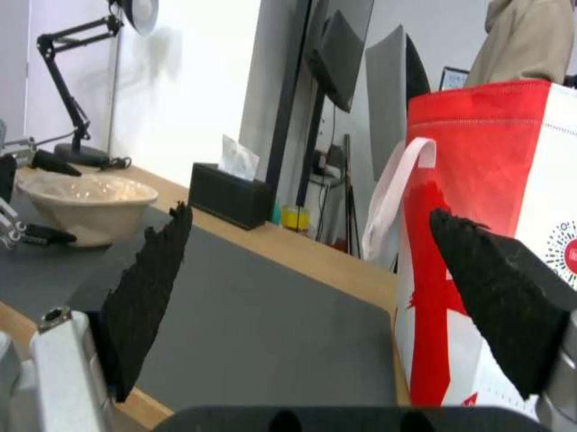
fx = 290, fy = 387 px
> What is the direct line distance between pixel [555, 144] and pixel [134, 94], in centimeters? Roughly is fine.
118cm
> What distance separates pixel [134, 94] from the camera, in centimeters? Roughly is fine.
106cm
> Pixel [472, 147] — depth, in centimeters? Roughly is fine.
25cm
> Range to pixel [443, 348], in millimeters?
286mm
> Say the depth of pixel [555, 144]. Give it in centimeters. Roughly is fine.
22cm
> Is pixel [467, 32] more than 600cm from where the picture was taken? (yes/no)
No
